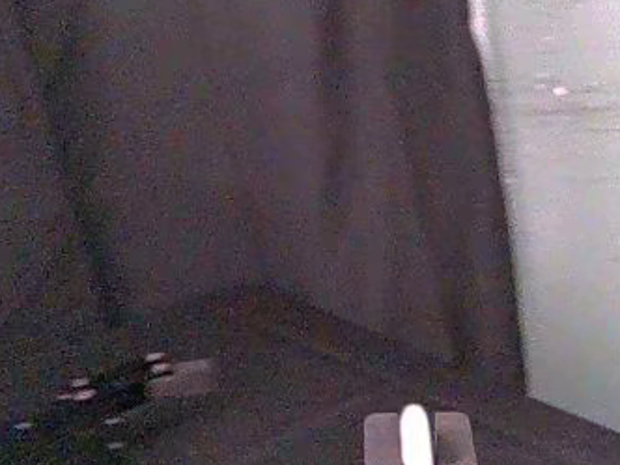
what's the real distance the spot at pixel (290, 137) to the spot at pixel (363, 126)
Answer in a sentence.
The 3D distance between the spot at pixel (290, 137) and the spot at pixel (363, 126) comes to 9.0 cm.

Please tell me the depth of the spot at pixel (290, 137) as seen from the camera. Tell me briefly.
The spot at pixel (290, 137) sits 87.3 cm from the camera.

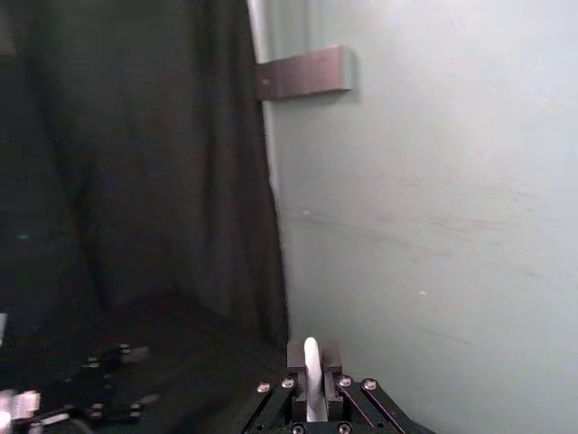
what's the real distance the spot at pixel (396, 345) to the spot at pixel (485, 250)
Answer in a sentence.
The 3D distance between the spot at pixel (396, 345) and the spot at pixel (485, 250) comes to 33.3 cm.

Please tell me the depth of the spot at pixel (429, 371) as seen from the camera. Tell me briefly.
The spot at pixel (429, 371) sits 81.8 cm from the camera.

